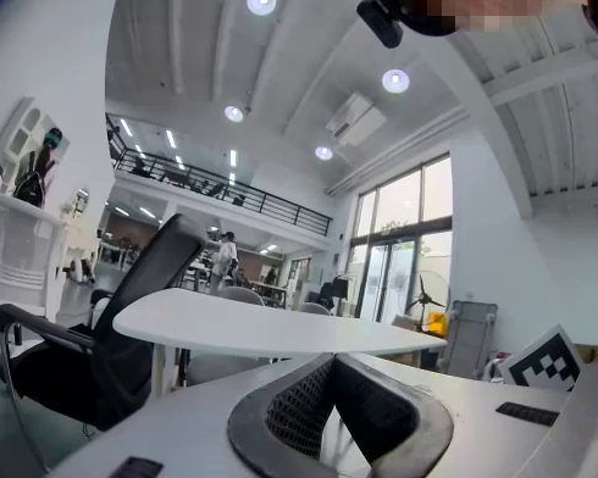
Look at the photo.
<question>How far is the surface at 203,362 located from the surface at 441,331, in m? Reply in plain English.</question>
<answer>The 3D distance between the surface at 203,362 and the surface at 441,331 comes to 3.024 m.</answer>
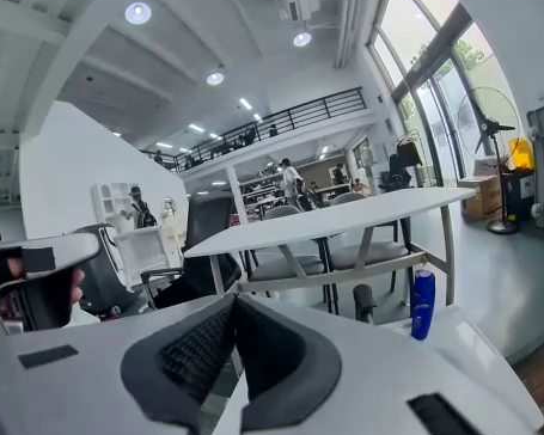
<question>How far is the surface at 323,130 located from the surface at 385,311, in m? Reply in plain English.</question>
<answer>The 3D distance between the surface at 323,130 and the surface at 385,311 comes to 5.017 m.</answer>
